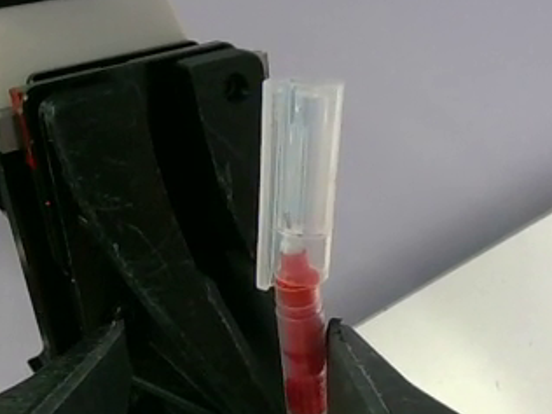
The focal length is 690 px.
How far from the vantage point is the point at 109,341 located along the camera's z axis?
12.9 centimetres

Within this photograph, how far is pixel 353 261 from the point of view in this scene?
811mm

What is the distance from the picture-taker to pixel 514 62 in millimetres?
773

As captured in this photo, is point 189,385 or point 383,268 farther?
point 383,268

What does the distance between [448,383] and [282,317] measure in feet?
1.857

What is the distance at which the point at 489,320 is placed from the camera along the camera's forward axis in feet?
2.319

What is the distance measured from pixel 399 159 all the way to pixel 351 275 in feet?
0.483

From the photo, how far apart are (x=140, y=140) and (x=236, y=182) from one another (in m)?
0.027

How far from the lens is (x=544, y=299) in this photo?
69.9 cm

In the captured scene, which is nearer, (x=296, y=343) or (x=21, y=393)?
(x=21, y=393)

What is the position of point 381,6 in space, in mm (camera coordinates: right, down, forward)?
(105, -201, 705)

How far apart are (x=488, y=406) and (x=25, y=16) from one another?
1.857 feet

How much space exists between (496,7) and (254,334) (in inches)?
26.32

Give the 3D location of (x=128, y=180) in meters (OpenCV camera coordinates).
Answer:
(-0.035, -0.006, 0.162)

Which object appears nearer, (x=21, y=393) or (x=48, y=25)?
(x=21, y=393)

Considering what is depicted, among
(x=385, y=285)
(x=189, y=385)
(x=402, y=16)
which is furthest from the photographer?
(x=385, y=285)

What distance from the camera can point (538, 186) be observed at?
846mm

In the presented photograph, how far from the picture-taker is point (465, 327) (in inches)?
28.14

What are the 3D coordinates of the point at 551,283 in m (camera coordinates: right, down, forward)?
(0.283, 0.080, 0.712)

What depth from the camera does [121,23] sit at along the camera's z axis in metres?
0.186

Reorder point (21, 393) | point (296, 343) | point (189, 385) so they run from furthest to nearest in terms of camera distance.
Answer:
point (189, 385)
point (296, 343)
point (21, 393)

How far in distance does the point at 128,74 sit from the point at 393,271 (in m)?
0.696

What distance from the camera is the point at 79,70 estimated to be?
0.178 m
